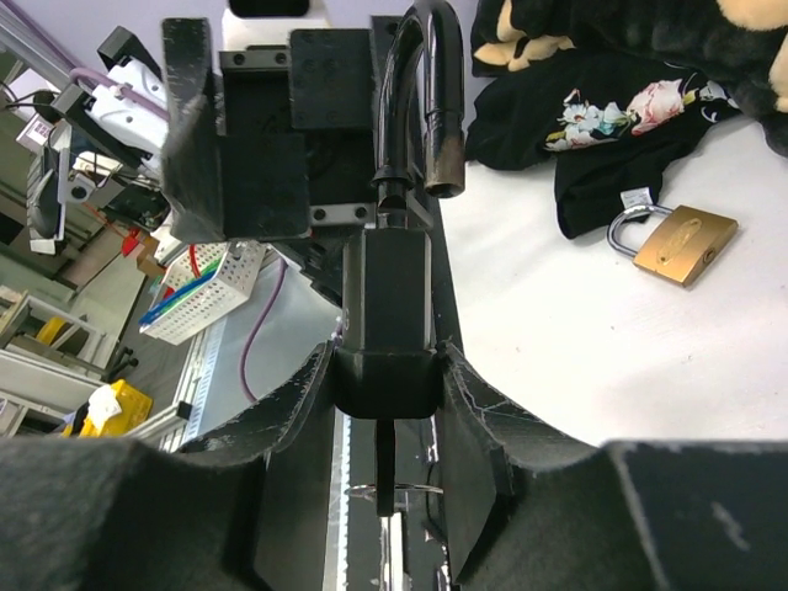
the padlock size along longest axis (inches): 3.8
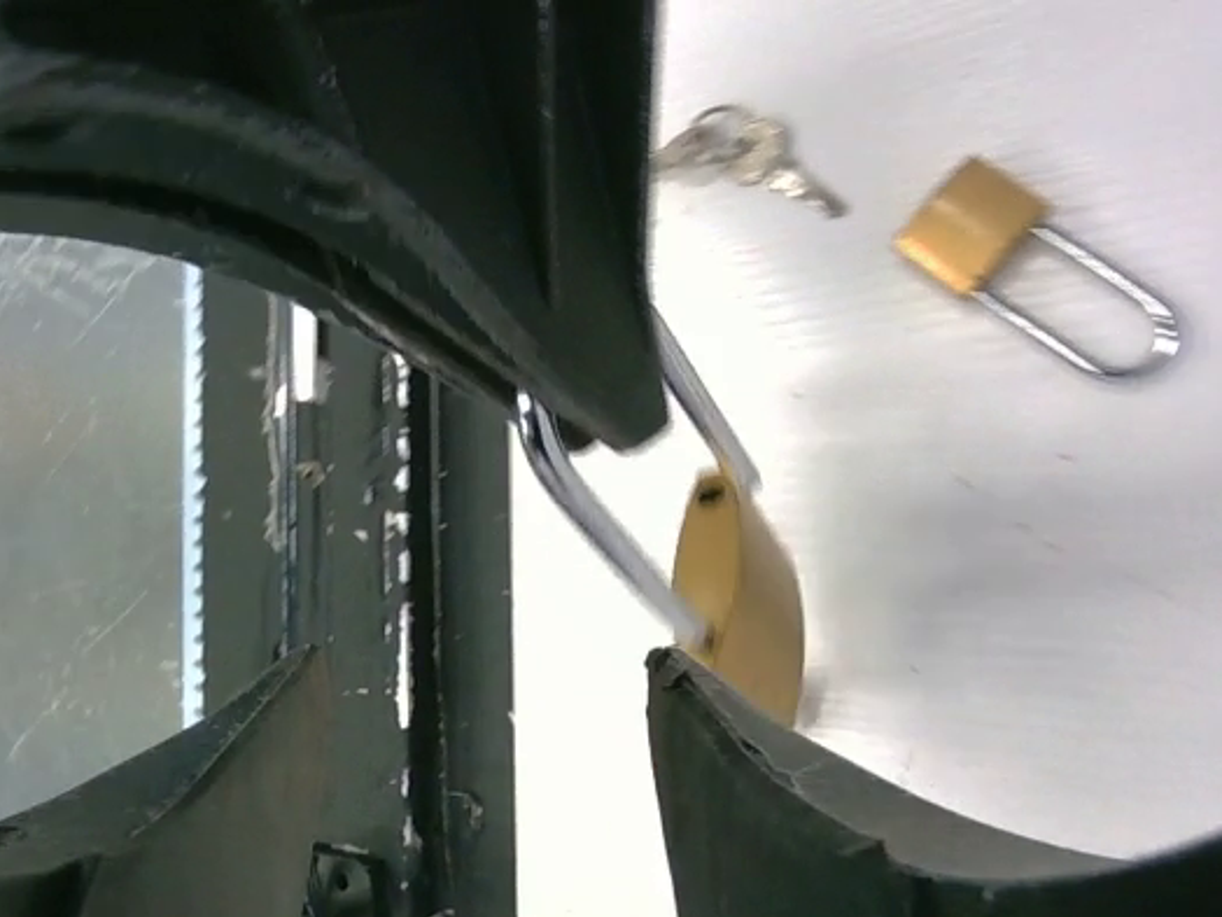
the brass padlock @ (x=978, y=220) size along longest axis (inches): 2.9
